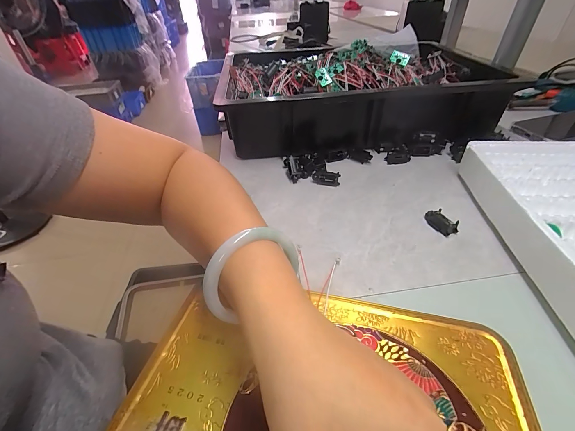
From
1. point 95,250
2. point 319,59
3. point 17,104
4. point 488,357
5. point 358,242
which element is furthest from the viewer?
point 95,250

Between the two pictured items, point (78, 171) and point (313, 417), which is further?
point (78, 171)

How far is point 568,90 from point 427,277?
0.55 meters

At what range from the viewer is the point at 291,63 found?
47.1 centimetres

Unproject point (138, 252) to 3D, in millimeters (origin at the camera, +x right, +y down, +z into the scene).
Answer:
(-758, 190, 1436)

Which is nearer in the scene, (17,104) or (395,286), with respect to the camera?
(17,104)

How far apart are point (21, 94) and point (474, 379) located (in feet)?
1.07

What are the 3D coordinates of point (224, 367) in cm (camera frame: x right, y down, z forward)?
(-4.2, 10.2, 18.9)

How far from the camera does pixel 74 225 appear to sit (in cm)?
136.1

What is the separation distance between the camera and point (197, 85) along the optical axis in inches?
91.49

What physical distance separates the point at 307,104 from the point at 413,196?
21.4cm

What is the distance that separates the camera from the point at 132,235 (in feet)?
4.68

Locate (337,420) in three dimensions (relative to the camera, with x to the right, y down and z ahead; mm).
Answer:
(19, 78, 108)

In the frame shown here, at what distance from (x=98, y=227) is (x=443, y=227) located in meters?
1.54

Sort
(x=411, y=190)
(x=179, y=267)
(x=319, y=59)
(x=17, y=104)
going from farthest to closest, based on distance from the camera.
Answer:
(x=179, y=267) > (x=319, y=59) > (x=411, y=190) > (x=17, y=104)

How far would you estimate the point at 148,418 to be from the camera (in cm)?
16.8

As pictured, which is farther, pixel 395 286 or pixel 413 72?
pixel 413 72

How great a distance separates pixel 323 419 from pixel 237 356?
10.0 centimetres

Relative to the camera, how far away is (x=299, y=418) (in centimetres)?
11.1

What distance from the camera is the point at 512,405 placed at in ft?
0.54

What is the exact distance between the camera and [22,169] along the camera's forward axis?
0.557ft

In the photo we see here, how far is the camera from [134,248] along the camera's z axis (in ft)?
4.69

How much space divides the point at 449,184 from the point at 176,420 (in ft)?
1.23
